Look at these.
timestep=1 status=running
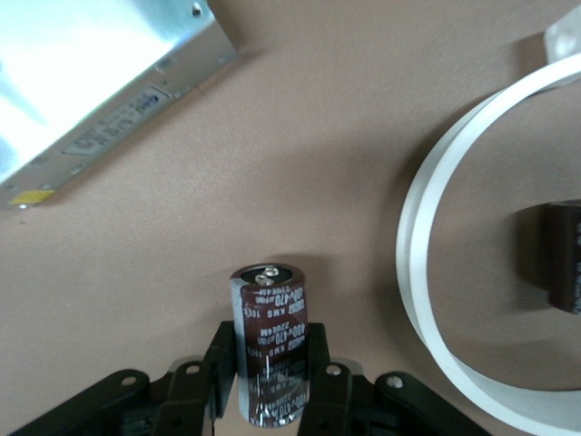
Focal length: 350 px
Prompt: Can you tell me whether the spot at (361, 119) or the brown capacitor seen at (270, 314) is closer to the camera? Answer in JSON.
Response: {"value": "brown capacitor seen at (270, 314)"}

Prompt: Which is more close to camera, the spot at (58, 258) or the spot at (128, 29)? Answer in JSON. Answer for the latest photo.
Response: {"value": "spot at (128, 29)"}

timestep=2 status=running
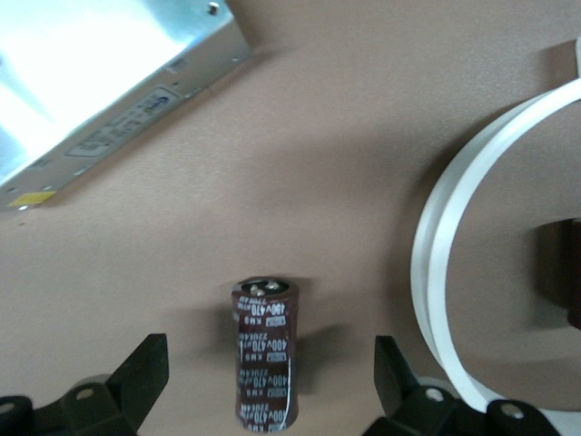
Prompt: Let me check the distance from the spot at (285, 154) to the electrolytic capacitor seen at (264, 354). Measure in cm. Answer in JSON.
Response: {"value_cm": 8.8}

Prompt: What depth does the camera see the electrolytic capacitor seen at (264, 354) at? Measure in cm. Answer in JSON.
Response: {"value_cm": 14.7}

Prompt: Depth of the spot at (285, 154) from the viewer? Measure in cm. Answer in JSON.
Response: {"value_cm": 16.0}

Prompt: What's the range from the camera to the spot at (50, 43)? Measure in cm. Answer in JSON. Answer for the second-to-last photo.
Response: {"value_cm": 12.8}

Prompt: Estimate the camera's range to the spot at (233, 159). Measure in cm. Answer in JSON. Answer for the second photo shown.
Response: {"value_cm": 16.2}

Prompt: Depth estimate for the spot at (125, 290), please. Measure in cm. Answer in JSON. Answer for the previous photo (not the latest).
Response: {"value_cm": 18.1}

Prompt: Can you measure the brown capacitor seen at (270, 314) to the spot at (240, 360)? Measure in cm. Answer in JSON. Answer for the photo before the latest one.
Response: {"value_cm": 2.5}

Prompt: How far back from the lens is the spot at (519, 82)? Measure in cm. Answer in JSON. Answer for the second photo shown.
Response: {"value_cm": 15.1}

